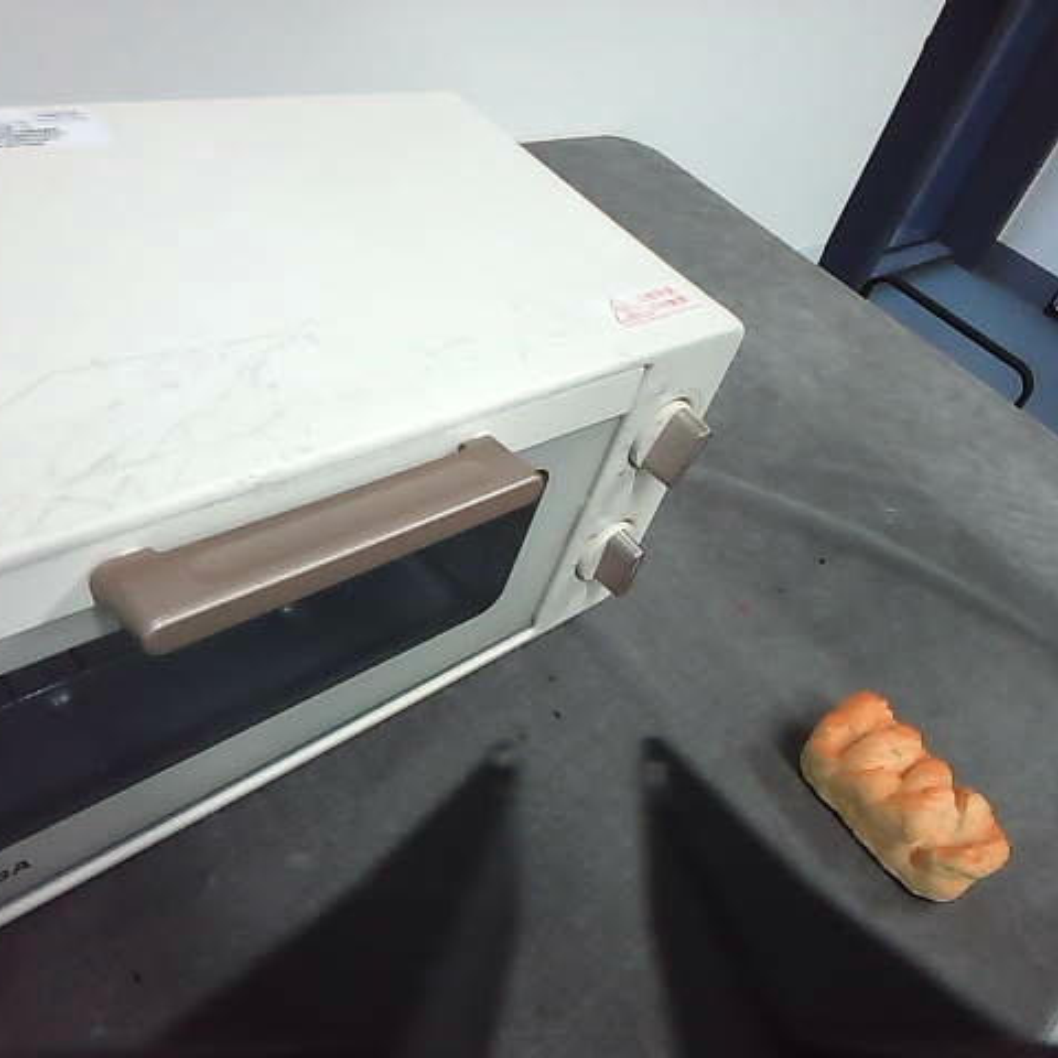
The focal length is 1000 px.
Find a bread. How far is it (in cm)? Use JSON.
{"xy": [931, 832], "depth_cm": 46.8}
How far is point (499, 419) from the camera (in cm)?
33.6
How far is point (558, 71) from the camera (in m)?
0.966
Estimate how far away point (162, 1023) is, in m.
0.357
